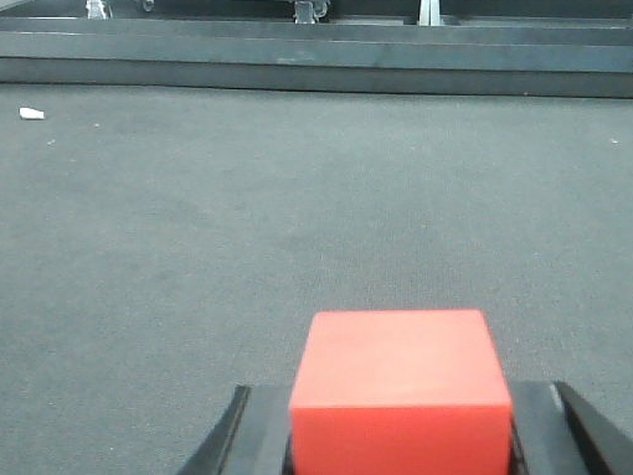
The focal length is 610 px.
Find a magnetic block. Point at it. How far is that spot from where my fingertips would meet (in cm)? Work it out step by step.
Where the fingertips would meet: at (394, 410), depth ≈ 12.0 cm
Magnetic block: at (400, 442), depth ≈ 10.1 cm
Ahead = object depth - fingertip depth = 10.1 - 12.0 = -1.9 cm
Right of the fingertips ≈ 0.1 cm
Down from the fingertips ≈ 0.1 cm
Straight-line distance = √(ahead² + right² + down²) = √((-1.9)² + 0.1² + 0.1²) = 1.9 cm
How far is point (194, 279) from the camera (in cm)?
53.1
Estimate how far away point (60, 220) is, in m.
0.622
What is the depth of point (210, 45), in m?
0.975
